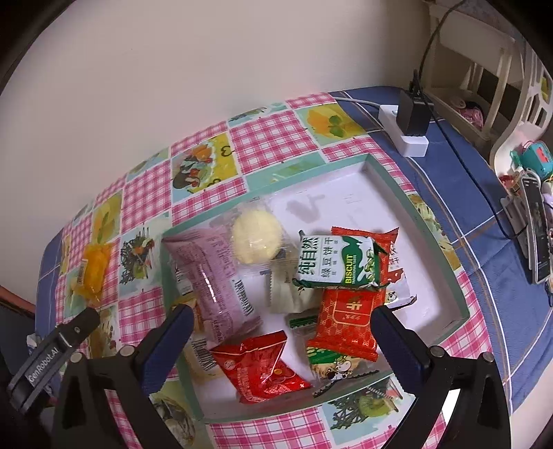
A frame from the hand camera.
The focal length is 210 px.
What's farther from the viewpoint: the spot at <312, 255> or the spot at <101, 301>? Farther: the spot at <101, 301>
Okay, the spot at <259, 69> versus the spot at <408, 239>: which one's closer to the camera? Should be the spot at <408, 239>.
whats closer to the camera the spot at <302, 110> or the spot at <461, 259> The spot at <461, 259>, I think.
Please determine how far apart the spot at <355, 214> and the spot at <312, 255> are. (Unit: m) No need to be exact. The distance is about 0.10 meters.
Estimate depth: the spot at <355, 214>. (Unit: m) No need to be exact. The depth is 0.23 meters.
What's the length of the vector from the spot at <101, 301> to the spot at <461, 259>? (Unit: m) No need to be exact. Roughly 0.53 meters.
